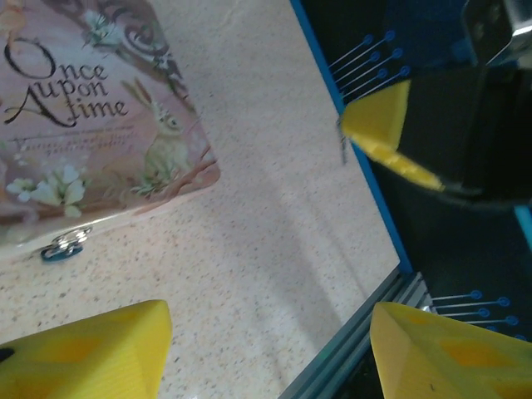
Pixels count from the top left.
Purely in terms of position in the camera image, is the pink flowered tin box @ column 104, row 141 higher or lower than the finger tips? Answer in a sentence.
In the camera image, the pink flowered tin box @ column 104, row 141 appears higher than the finger tips.
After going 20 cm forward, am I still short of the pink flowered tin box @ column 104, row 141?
no
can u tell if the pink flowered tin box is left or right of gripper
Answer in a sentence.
In this image, the pink flowered tin box sits on the gripper's left.
